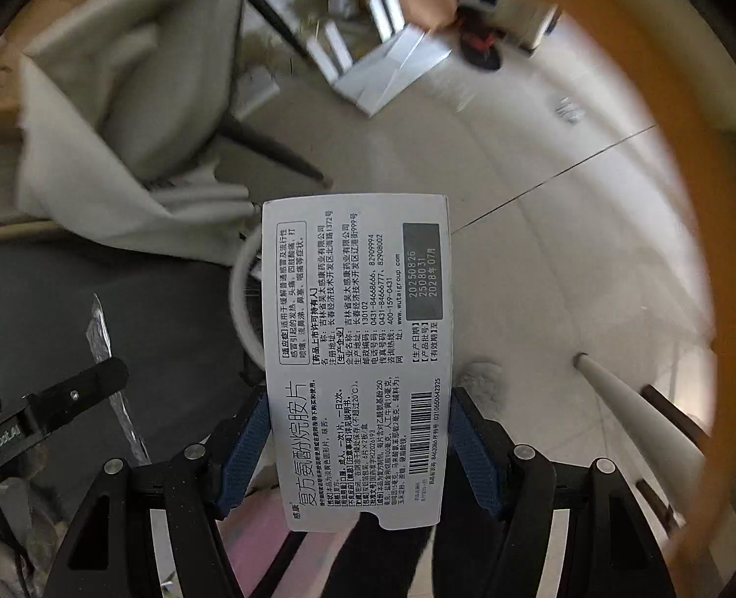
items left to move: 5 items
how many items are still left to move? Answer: 5 items
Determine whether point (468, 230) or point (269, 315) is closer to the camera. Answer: Looks like point (269, 315).
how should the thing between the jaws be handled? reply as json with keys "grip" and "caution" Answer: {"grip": "light, even pressure on the two long sides", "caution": "thin cardboard can crush, so don't squeeze hard"}
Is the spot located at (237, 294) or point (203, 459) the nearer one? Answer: Point (203, 459), by the look of it.
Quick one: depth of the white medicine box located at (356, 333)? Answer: It's about 4.2 in away.
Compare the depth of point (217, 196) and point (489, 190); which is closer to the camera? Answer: Point (217, 196) is closer to the camera.
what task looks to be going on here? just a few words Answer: picking up or moving a medicine box
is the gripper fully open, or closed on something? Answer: closed on something
